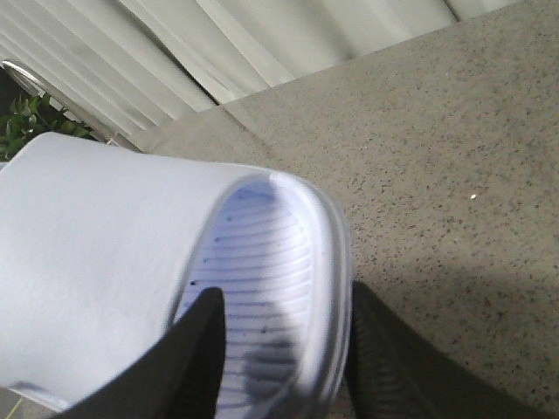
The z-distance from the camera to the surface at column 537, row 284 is 23.4 cm.
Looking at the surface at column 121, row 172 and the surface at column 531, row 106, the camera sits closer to the surface at column 121, row 172.
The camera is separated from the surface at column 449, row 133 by 36.2 cm.
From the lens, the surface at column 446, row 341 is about 24.9 cm away.
